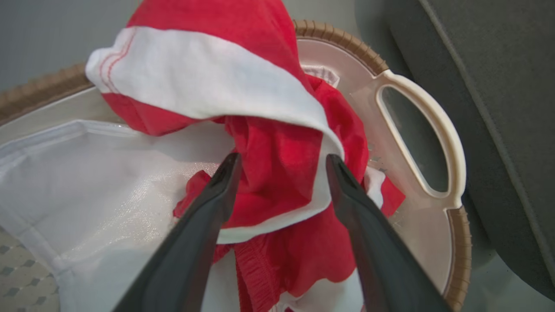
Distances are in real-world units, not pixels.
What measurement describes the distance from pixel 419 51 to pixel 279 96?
299 millimetres

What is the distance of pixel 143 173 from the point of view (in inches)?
6.87

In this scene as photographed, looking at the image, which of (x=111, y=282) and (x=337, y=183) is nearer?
(x=337, y=183)

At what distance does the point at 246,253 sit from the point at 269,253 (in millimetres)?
14

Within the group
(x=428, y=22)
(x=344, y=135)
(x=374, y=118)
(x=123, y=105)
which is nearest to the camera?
(x=123, y=105)

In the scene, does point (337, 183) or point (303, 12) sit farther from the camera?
point (303, 12)

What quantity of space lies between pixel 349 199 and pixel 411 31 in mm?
319

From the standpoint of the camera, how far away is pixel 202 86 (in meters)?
0.09

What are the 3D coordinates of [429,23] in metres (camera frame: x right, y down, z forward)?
(0.192, -0.157, 0.260)

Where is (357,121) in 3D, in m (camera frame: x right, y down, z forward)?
(0.056, -0.019, 0.150)

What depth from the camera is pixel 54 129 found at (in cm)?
11.4

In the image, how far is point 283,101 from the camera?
9.3 cm

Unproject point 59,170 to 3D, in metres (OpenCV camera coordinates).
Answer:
(-0.136, 0.014, 0.125)

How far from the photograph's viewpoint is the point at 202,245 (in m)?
0.06

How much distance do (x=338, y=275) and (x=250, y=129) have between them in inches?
3.71

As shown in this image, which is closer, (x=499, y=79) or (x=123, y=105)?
(x=123, y=105)

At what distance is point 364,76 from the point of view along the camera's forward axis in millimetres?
168

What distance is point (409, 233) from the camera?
0.18 metres

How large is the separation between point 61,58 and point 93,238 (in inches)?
8.69

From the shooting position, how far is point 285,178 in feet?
0.38

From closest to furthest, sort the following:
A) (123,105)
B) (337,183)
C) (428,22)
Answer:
(337,183), (123,105), (428,22)

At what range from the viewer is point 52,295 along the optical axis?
0.13 metres

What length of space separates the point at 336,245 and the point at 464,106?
27.0cm
